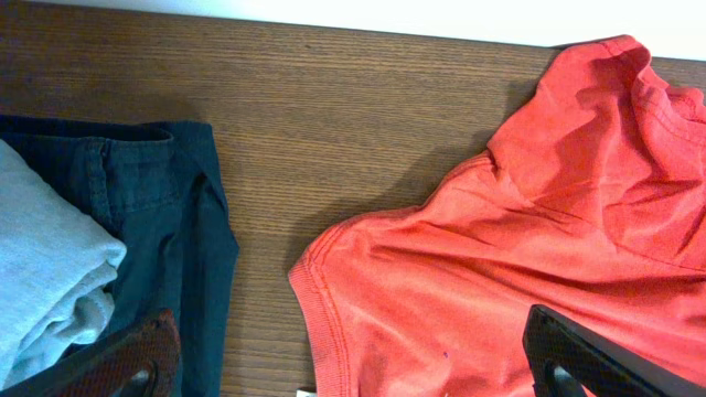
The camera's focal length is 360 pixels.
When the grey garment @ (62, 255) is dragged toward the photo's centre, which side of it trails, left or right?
Left.
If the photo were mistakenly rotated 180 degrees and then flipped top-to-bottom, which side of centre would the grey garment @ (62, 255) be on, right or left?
Right.
